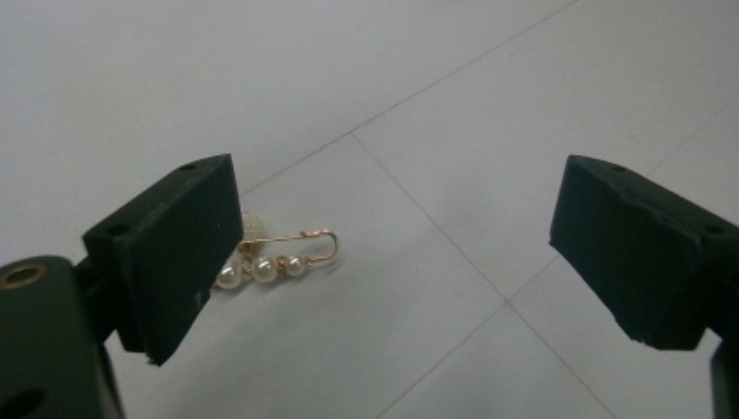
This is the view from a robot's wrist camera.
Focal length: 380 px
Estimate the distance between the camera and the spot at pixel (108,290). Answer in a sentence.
It's 0.064 meters away.
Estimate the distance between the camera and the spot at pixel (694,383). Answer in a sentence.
It's 0.122 meters away.
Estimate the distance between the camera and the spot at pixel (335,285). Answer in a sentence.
It's 0.134 meters away.
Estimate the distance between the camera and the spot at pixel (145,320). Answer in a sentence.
It's 0.066 meters away.
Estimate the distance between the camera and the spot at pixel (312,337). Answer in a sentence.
It's 0.126 meters away.
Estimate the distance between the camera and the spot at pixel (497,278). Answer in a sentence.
It's 0.137 meters away.
